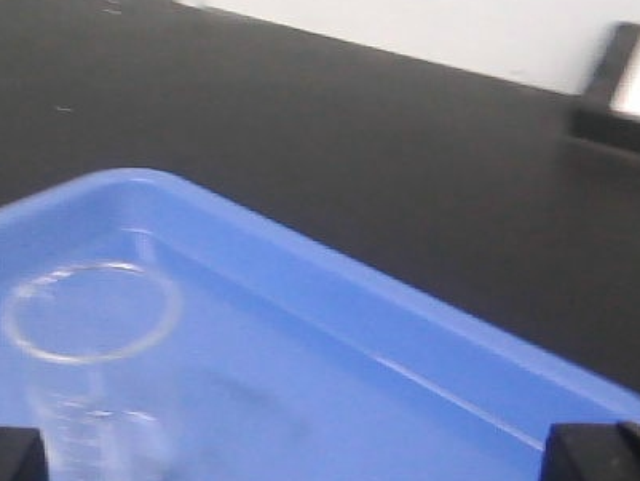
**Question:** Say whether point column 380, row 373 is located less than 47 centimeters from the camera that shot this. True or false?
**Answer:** True

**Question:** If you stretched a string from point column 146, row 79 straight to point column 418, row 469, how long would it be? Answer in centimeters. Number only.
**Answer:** 45.1

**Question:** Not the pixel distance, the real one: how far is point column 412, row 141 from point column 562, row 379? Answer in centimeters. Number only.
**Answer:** 29.6

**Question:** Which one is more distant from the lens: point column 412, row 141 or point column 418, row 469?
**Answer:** point column 412, row 141

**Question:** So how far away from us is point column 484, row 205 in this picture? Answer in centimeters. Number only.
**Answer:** 50.3

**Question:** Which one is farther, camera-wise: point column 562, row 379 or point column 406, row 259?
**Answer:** point column 406, row 259

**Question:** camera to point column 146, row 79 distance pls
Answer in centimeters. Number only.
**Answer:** 65.6

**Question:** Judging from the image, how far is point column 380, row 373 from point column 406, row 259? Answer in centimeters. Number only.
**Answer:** 10.3

